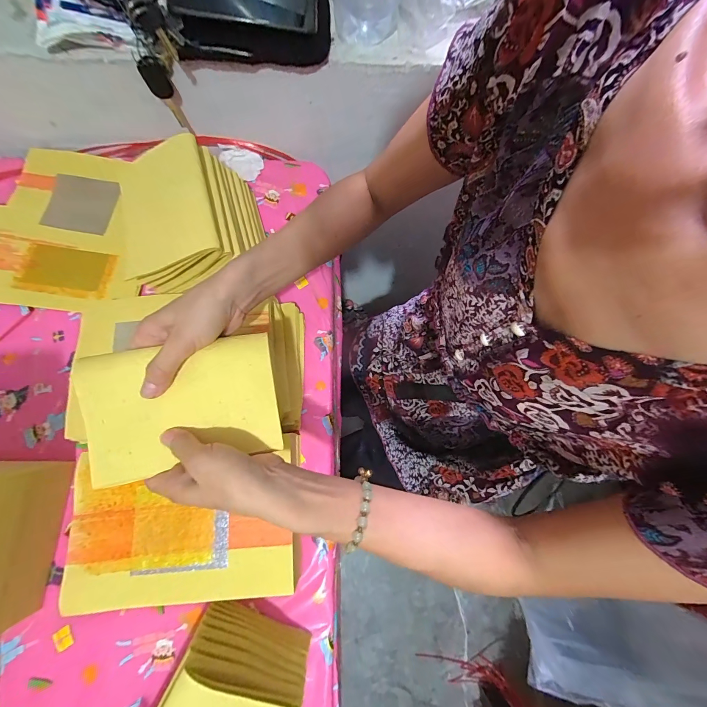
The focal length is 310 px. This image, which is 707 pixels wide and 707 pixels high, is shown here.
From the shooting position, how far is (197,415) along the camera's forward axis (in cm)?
28.1

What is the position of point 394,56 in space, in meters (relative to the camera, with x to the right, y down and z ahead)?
(0.052, -0.375, 0.394)

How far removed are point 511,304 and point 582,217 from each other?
89mm

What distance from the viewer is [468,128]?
24.8 centimetres

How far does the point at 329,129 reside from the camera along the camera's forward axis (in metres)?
0.478

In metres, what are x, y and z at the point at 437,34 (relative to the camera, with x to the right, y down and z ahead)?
(0.103, -0.393, 0.384)

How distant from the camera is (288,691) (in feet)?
0.965

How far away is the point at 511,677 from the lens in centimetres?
96.9

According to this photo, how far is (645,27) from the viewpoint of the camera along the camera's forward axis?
0.494 feet

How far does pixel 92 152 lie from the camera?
497mm

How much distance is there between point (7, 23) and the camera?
39.7cm

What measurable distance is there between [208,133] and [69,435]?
462mm

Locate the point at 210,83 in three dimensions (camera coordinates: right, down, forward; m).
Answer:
(-0.190, -0.359, 0.414)

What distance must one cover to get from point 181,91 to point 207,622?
2.114ft

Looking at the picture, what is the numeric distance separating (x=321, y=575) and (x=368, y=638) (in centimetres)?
87.7

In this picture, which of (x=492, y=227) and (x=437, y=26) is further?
(x=437, y=26)

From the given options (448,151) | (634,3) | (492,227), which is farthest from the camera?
(448,151)

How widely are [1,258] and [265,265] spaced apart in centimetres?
45.9

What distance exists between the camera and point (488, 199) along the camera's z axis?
0.808 feet

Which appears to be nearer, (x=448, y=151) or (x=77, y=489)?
(x=448, y=151)

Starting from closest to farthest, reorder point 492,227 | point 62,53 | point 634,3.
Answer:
point 634,3, point 492,227, point 62,53

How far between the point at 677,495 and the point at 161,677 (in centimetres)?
51.4

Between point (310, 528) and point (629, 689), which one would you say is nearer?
point (310, 528)
